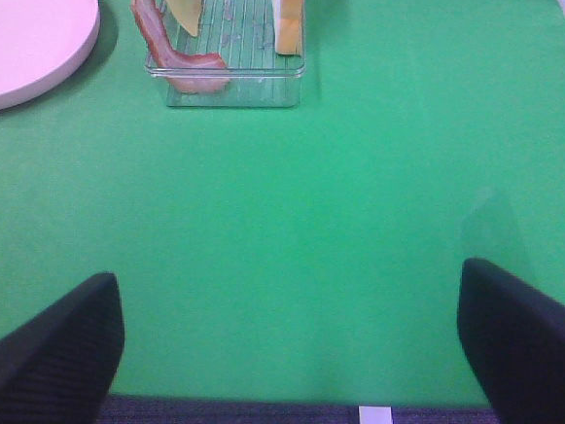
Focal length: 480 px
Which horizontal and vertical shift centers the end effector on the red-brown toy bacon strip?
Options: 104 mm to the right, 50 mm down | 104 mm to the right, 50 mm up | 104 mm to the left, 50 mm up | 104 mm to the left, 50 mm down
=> 104 mm to the left, 50 mm up
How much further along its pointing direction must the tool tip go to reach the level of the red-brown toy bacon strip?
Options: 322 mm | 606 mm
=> 322 mm
